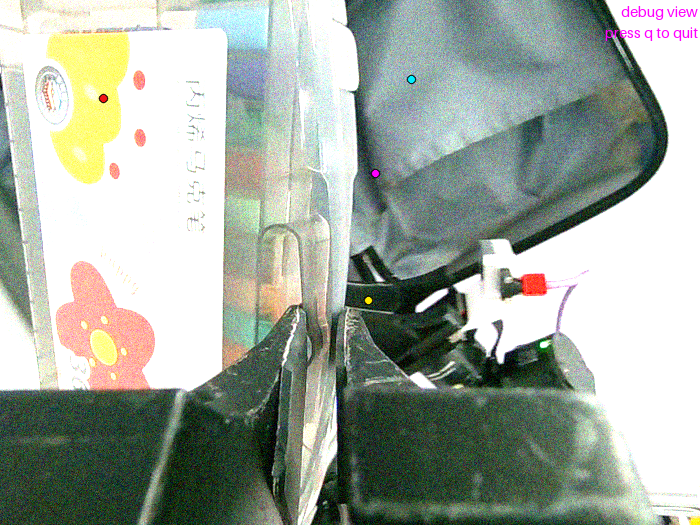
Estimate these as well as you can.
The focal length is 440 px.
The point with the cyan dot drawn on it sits 56.9 cm from the camera.
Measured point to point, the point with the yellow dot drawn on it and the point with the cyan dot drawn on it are 31.4 cm apart.
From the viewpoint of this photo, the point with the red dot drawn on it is 15.9 cm away.
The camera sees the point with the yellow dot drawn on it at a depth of 43.2 cm.
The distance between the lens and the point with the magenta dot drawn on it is 62.4 cm.
